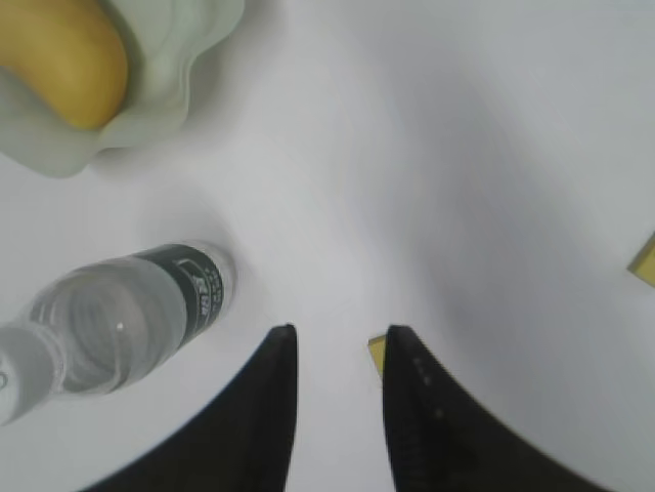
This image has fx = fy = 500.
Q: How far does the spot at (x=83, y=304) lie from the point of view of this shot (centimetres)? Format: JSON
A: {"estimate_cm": 20.3}
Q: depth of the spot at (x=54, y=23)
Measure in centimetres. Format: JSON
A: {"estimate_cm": 27.6}
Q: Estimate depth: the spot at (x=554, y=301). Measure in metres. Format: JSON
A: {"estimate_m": 0.306}
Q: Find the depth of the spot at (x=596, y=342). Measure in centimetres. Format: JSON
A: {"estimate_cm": 30.6}
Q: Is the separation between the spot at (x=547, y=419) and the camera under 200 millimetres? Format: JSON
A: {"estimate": false}
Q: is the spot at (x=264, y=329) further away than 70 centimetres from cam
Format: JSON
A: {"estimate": false}
